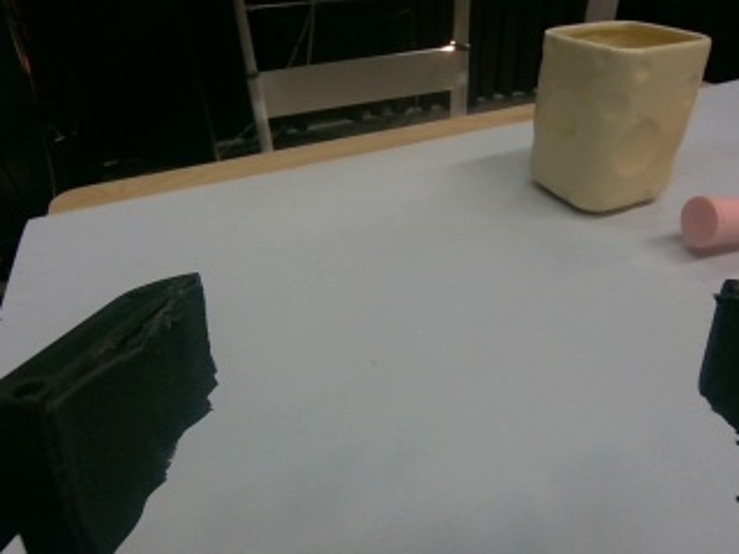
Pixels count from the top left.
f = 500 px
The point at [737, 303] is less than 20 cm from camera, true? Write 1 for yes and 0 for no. 1
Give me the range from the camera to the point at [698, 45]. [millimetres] Maybe 288 mm.
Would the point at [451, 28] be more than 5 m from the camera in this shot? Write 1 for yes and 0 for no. 0
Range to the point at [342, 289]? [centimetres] Around 29.4 cm.
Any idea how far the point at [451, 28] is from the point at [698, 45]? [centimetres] Looks like 186.6 cm.
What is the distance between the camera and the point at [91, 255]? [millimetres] I'd estimate 343 mm.
